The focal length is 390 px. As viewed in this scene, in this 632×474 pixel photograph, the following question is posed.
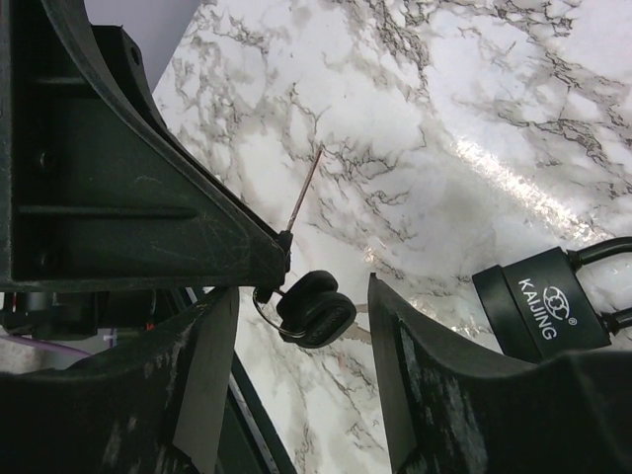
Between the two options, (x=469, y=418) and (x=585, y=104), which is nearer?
(x=469, y=418)

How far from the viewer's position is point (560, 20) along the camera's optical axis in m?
0.23

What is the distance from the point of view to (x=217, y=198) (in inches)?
4.87

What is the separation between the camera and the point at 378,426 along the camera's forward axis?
0.27 metres

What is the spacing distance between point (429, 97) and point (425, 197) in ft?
0.25

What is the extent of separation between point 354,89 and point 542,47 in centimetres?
14.0

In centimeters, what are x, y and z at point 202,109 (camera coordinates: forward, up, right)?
(46.3, 15.6, -13.9)

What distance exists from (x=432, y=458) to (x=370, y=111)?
0.921ft

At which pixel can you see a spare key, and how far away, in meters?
[318, 310], 0.134 meters

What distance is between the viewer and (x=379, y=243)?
290 millimetres

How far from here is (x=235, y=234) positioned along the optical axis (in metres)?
0.13

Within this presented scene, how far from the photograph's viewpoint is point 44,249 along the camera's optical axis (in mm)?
117

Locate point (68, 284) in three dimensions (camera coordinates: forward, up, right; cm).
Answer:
(11.4, -1.4, -7.4)

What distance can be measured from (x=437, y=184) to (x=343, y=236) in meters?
0.08

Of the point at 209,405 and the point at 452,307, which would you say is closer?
the point at 209,405

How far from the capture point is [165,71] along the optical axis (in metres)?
0.54

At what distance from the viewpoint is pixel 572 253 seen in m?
0.20

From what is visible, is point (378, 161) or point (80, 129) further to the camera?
point (378, 161)
